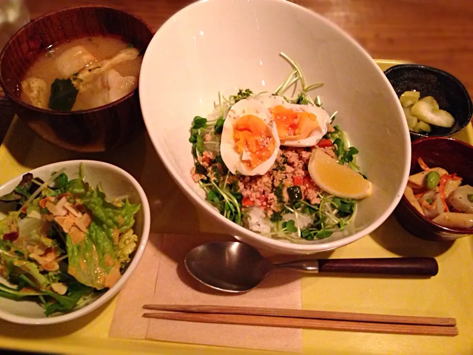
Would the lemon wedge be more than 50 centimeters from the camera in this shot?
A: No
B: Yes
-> A
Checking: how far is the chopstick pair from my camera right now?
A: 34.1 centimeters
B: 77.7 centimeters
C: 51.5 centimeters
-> A
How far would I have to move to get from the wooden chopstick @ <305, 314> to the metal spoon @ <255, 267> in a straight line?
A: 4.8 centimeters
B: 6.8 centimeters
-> A
